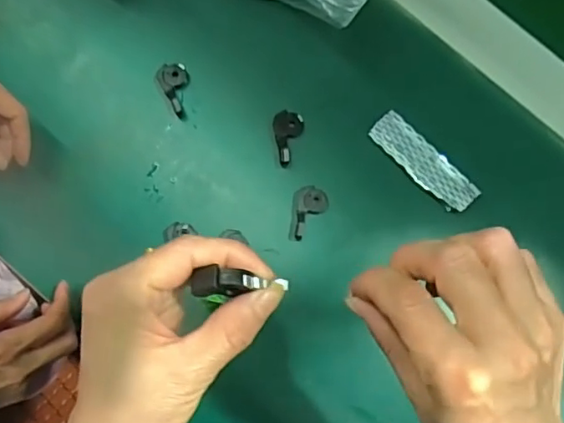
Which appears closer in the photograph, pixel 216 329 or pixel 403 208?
pixel 216 329

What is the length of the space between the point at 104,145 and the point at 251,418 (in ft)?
0.895

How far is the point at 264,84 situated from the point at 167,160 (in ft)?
0.351

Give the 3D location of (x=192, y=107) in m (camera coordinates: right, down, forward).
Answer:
(-0.080, -0.090, 0.509)

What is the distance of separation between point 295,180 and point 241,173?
48mm

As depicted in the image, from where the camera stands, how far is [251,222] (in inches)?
19.36

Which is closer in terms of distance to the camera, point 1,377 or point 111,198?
point 1,377

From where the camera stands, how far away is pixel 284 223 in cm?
48.9

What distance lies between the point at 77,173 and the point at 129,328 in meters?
0.322

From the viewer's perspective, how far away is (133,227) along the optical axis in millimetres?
491

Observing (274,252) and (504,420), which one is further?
(274,252)

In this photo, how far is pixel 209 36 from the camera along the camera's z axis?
515 millimetres

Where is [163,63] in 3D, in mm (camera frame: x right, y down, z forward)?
(-106, -129, 512)

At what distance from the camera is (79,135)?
50.5 cm

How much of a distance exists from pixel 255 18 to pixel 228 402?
1.096ft

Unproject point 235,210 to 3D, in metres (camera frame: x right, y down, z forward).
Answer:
(-0.042, 0.000, 0.496)

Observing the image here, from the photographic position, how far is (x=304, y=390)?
47.6 cm

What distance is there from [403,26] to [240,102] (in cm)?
14.9

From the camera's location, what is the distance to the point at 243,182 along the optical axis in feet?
1.636

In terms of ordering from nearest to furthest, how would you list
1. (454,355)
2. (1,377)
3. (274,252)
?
(454,355), (1,377), (274,252)

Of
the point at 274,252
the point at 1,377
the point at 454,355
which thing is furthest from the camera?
the point at 274,252

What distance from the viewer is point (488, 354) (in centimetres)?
20.5

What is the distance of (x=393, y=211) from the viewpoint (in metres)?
0.490
